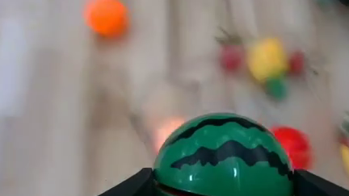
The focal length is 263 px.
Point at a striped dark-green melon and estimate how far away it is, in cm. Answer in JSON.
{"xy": [223, 185], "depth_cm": 8.7}
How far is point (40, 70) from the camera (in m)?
0.327
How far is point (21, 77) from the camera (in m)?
0.322
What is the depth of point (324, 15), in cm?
40.3
